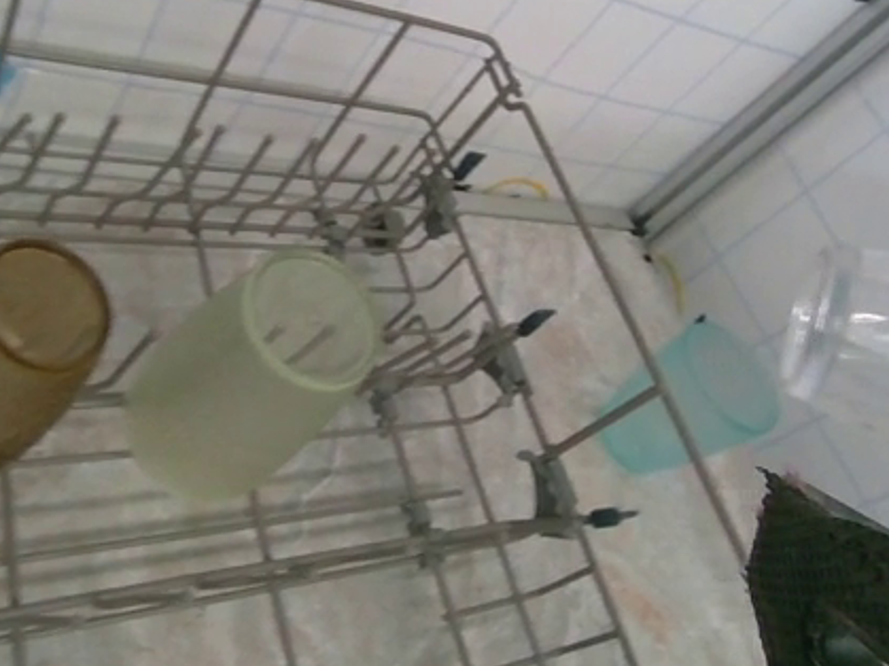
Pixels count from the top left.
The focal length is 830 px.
Operator: Would the milky pale green cup survive a crop that discards the left half of the image?
Robot: no
Operator: Facing the same way as the lens, would the milky pale green cup be off to your left or right?
Robot: left
